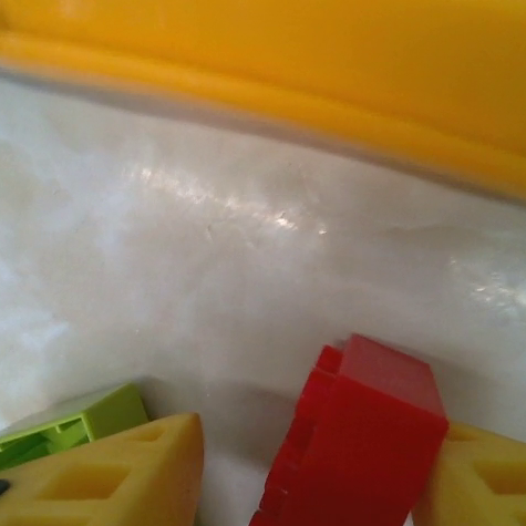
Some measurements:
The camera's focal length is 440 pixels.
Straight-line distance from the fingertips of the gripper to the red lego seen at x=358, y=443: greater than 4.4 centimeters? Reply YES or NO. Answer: NO.
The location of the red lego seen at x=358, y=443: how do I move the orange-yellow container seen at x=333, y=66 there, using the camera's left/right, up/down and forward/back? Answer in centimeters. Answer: right: 0.5, then down: 5.6, then forward: 1.2
